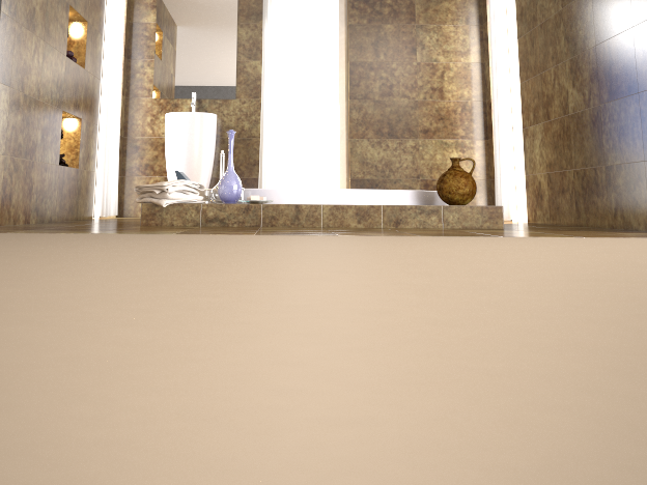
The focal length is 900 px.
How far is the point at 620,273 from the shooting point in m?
1.80

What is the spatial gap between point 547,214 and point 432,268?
498cm

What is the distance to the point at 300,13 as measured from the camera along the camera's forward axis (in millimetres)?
8214

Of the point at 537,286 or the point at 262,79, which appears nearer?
the point at 537,286

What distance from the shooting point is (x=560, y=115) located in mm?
6178

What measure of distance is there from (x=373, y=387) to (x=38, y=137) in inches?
197

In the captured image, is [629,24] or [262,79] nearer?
[629,24]

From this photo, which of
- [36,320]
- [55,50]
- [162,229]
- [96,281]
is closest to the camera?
[36,320]

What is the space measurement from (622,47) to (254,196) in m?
2.21

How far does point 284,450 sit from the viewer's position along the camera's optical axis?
19.5 inches

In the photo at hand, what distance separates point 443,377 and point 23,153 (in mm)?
4687

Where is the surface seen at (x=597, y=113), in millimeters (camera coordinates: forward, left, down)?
(5460, -1649, -761)

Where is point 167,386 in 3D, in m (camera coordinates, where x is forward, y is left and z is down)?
(0.65, 0.11, 0.09)

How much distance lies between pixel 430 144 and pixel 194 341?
7.63 m

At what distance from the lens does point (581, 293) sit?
1365mm

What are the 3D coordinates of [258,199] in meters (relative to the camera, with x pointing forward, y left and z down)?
(5.08, 0.36, -0.23)

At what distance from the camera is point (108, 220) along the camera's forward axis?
22.1ft

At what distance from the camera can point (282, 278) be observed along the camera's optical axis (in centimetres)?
158

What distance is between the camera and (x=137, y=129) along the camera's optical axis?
821 centimetres

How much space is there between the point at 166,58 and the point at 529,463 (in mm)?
8054

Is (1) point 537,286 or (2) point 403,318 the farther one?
(1) point 537,286

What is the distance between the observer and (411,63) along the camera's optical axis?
27.2 feet

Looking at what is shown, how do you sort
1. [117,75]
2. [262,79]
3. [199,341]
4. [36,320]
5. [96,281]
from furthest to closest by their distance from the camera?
[262,79]
[117,75]
[96,281]
[36,320]
[199,341]
